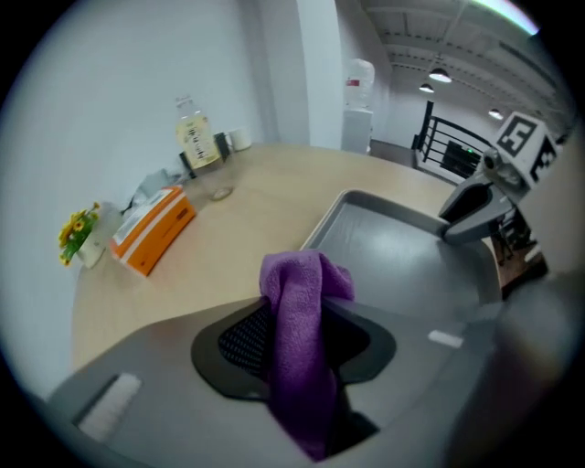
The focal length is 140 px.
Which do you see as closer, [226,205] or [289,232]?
[289,232]

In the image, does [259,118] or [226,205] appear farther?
[259,118]

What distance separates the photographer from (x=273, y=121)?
2.552 ft

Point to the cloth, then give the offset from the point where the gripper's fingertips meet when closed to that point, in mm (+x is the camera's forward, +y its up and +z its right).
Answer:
(293,283), offset (-26, 20, -8)

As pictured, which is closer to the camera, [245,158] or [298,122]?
[245,158]

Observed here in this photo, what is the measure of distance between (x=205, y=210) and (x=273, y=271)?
256 mm

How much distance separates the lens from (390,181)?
0.867ft

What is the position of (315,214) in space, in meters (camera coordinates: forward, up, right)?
(0.218, 0.027, 0.036)

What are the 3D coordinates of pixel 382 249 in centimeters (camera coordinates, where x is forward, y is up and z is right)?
(14.5, -2.2, 10.4)

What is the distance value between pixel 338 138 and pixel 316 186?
1.245 m

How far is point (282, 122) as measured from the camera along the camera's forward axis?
772 mm

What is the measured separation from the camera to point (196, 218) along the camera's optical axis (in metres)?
0.251

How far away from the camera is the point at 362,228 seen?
167mm

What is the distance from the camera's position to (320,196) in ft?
0.818

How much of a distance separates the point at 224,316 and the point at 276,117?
1075 mm

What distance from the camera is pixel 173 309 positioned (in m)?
0.132

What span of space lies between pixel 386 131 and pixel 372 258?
4.459 meters

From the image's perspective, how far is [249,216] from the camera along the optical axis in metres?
0.234
